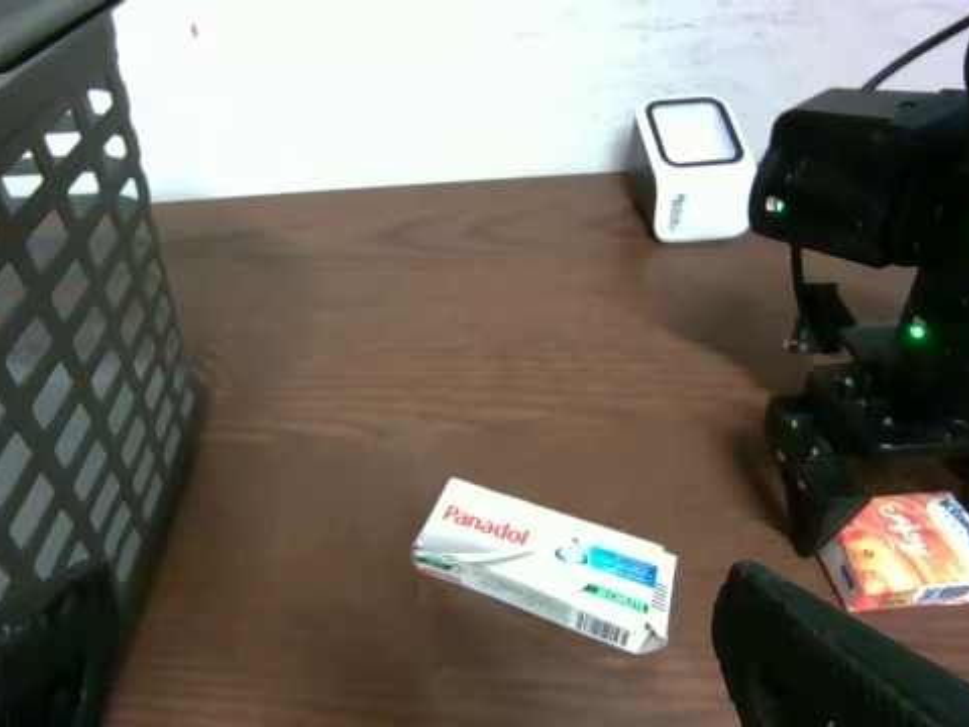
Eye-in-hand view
| fingertip-to-Panadol box seen at (586, 576) lateral offset | 3 inches to the right |
| camera range to the Panadol box seen at (586, 576) | 13 inches |
